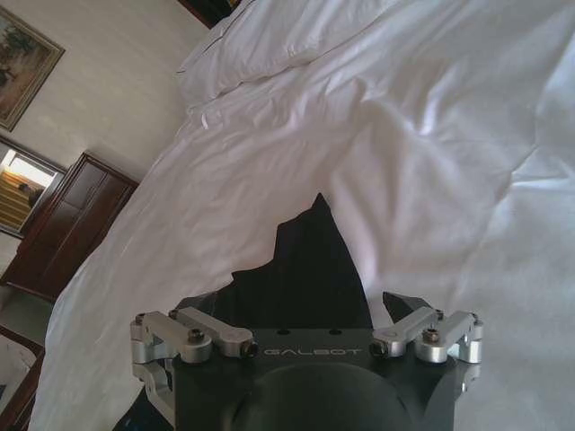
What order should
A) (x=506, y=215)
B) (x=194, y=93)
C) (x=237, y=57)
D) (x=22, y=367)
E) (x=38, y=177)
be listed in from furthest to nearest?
(x=38, y=177) → (x=22, y=367) → (x=194, y=93) → (x=237, y=57) → (x=506, y=215)

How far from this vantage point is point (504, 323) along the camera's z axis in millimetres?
211

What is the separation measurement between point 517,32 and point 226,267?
0.43 m

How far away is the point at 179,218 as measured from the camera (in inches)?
29.89

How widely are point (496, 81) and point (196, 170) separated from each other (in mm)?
663

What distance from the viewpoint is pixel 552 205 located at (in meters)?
0.22

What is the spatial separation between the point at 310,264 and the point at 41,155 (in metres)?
3.27

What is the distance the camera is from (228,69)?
90.6 centimetres

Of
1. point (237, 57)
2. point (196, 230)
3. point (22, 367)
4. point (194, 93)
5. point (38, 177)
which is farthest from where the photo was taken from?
point (38, 177)

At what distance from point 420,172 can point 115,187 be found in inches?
112.82

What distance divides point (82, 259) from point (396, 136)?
298.7 cm

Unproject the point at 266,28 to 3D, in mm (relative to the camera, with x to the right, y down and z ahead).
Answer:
(-34, -384, 708)

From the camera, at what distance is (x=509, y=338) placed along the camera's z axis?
0.21m

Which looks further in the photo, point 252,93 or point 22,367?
point 22,367

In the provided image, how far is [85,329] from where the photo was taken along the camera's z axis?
0.88m

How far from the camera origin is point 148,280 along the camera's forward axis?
72.2 centimetres

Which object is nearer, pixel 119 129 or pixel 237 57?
pixel 237 57

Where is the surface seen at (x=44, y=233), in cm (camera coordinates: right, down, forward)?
(-179.0, 11.8, 262.4)

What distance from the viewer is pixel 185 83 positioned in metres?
1.30

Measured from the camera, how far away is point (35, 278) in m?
2.66

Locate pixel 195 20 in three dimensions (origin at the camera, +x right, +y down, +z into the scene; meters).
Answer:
(-0.793, -1.795, 3.167)

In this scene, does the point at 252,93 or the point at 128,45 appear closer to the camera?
the point at 252,93

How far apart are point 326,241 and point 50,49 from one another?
3339 mm
